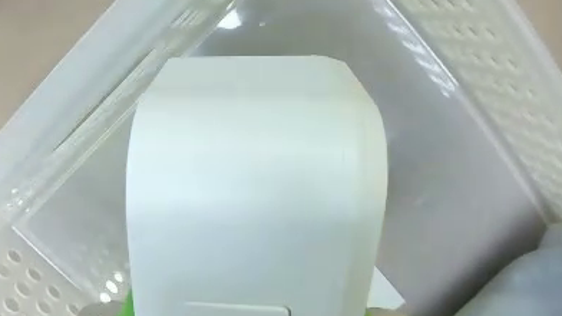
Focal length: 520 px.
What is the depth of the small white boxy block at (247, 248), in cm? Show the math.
Physical size ≈ 4.2 cm
Opposite edges: (128, 248), (377, 248)
Apparent size = 377 − 128 = 249 px
Depth = focal length × physical size / apparent size = 520 × 4.2 / 249 = 8.8 cm
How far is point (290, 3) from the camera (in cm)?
19.8
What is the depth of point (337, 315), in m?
0.085
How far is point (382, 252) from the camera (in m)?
0.213
